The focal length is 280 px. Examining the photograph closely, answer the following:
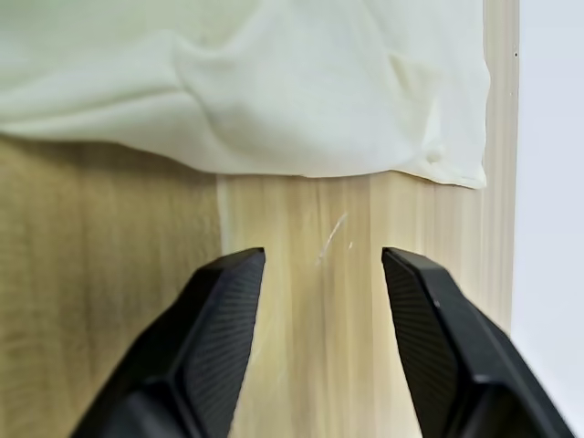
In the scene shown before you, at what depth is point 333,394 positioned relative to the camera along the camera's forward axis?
0.152 m

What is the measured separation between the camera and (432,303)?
0.209ft

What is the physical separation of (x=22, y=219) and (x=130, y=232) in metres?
0.025

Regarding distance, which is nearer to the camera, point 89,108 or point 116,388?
point 116,388

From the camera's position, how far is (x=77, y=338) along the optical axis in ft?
0.256

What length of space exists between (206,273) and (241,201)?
0.120 ft

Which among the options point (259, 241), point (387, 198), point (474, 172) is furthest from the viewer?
point (474, 172)

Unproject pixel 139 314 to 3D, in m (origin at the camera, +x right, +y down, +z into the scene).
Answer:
(-0.046, 0.023, 0.081)

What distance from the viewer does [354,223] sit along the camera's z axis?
0.516ft

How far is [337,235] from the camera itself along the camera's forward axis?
0.152 metres

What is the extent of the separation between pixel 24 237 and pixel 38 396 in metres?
0.044

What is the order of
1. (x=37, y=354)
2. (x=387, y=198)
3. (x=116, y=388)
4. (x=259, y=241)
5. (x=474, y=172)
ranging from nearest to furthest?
(x=116, y=388) → (x=37, y=354) → (x=259, y=241) → (x=387, y=198) → (x=474, y=172)

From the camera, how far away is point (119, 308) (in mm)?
79

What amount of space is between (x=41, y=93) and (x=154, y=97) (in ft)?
0.088

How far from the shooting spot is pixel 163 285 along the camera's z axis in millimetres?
85

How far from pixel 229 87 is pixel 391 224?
12.4 cm

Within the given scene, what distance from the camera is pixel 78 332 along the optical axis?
0.256 ft

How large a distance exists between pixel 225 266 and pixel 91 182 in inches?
1.77

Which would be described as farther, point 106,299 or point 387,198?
point 387,198

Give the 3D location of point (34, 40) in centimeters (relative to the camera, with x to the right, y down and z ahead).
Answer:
(-6.9, -5.1, 7.0)

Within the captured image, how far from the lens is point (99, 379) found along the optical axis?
0.080 metres

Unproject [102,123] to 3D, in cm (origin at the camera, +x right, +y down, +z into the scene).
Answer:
(-5.4, -3.1, 7.7)

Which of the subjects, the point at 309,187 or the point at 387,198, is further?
the point at 387,198
